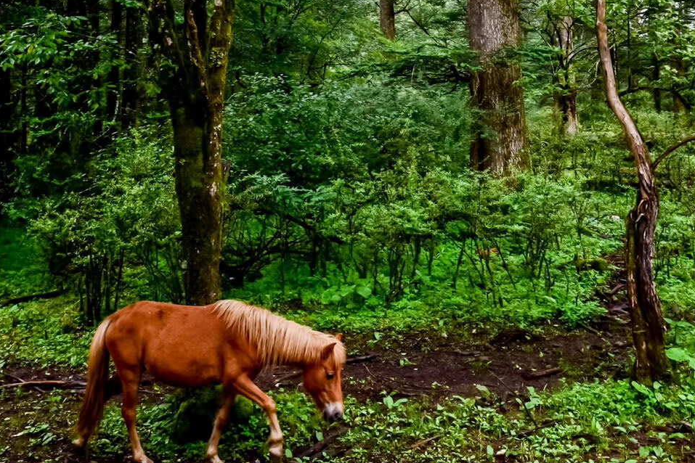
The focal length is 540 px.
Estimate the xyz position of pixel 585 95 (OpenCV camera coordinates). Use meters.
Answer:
(9.23, -5.30, 21.27)

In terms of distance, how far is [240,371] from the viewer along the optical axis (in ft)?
14.7

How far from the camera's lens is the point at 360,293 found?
307 inches

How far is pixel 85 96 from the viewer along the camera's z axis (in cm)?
1252

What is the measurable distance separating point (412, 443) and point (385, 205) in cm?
401

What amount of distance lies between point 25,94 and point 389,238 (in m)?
11.7

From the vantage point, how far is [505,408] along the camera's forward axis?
5306mm

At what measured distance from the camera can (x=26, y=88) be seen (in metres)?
13.4

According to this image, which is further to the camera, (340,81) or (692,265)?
(340,81)

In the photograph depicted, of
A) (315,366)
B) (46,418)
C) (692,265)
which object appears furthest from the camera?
(692,265)

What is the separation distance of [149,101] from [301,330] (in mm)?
12083

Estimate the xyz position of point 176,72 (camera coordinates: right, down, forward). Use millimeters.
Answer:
(-1627, -1506, 5019)

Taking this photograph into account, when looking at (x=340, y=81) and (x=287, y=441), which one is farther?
(x=340, y=81)

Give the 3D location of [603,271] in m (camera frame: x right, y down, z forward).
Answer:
(3.90, 0.61, 8.46)

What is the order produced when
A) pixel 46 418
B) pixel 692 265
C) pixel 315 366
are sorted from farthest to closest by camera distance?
1. pixel 692 265
2. pixel 46 418
3. pixel 315 366

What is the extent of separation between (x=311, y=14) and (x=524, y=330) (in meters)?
9.40

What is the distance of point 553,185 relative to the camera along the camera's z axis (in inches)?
319

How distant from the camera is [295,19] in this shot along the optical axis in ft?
39.5

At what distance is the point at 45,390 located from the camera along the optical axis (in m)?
6.08

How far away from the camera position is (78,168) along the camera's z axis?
984 cm

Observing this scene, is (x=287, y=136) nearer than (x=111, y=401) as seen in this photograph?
No

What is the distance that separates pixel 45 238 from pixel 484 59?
27.1ft

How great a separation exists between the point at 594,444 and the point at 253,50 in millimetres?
10143
